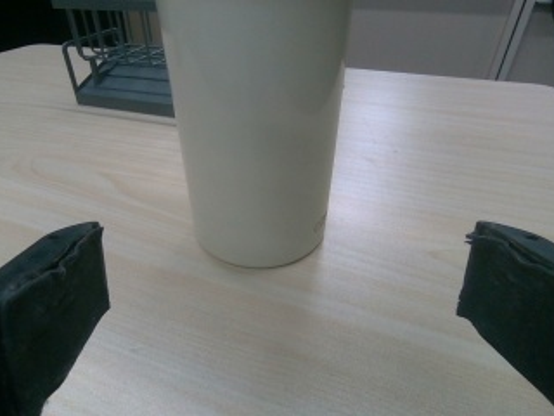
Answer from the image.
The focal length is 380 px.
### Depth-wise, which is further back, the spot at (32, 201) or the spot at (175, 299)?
the spot at (32, 201)

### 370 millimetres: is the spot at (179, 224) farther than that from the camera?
nope

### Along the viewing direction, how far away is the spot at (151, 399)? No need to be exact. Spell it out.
one hundred thirty-nine millimetres

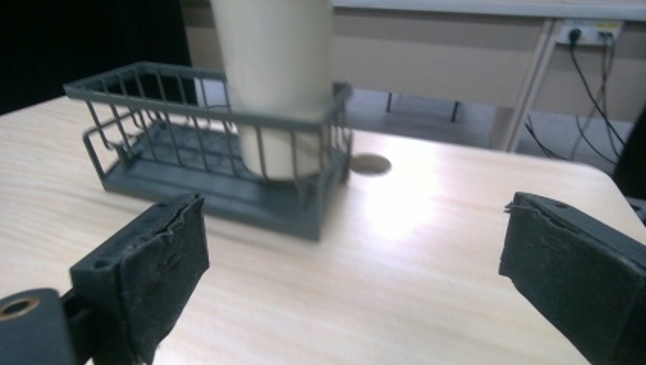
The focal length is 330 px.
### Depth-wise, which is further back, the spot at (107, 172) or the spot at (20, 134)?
the spot at (20, 134)

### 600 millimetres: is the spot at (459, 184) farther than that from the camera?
nope

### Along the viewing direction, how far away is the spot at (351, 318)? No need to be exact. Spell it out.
two hundred thirteen millimetres

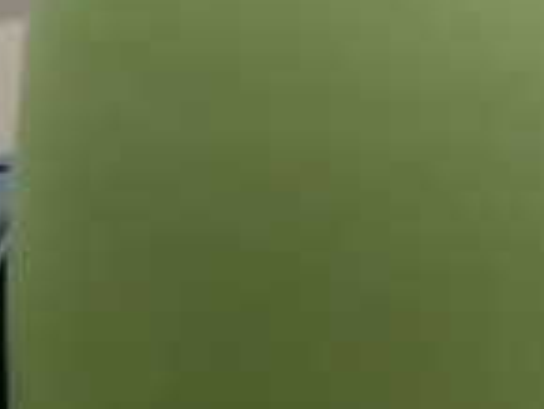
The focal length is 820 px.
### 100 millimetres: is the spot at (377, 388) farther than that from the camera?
nope

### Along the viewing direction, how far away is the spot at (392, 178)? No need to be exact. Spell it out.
fifty-five millimetres

